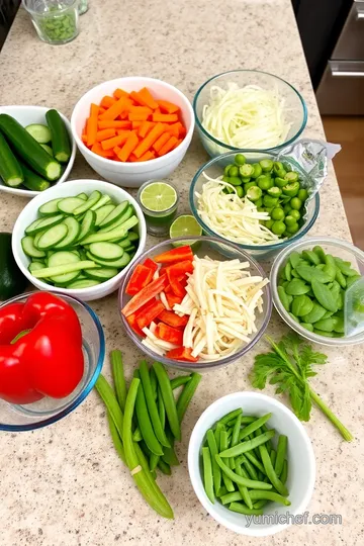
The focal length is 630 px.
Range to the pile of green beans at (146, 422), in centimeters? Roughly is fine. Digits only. 68
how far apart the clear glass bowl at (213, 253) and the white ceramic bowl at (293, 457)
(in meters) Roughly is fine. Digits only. 0.27
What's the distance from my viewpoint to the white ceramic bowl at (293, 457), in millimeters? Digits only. 645
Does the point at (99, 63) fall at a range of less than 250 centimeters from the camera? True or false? True.
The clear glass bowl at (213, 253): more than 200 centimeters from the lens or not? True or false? False.
